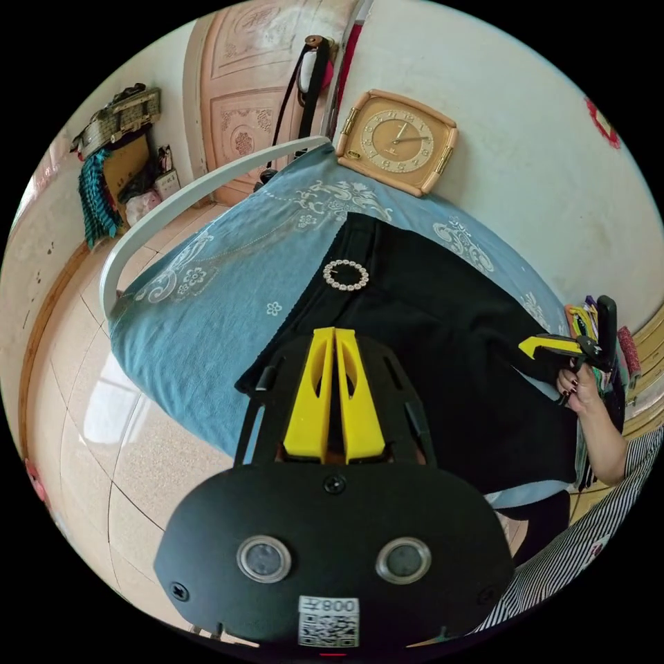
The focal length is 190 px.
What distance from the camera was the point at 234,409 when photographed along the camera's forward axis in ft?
0.765

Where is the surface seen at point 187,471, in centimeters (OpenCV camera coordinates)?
(-67.2, 60.8, 59.6)

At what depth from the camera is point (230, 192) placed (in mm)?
1123

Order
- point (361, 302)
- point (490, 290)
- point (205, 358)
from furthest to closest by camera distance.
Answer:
point (490, 290)
point (361, 302)
point (205, 358)

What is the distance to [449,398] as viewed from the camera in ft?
0.961

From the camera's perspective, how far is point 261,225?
0.373m

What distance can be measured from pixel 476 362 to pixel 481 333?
0.085 m

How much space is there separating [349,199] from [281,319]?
0.441m

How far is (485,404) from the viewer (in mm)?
299

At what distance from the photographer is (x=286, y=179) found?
47.2cm

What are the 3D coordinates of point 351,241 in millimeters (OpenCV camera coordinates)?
(35, -199, 374)

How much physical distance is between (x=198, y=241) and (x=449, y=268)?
59.3 cm

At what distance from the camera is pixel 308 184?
483mm

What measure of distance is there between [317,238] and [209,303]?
0.256 meters

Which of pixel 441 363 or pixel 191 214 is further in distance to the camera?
pixel 191 214

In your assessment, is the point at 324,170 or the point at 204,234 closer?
the point at 204,234

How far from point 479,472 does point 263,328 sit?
0.462m

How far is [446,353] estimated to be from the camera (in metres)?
0.325

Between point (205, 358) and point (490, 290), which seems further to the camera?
point (490, 290)

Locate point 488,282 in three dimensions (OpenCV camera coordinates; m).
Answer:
(0.471, -0.168, 0.471)

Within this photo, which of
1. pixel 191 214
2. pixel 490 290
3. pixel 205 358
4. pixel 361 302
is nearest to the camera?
pixel 205 358

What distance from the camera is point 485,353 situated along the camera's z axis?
1.128 ft

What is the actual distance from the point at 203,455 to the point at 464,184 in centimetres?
167.4
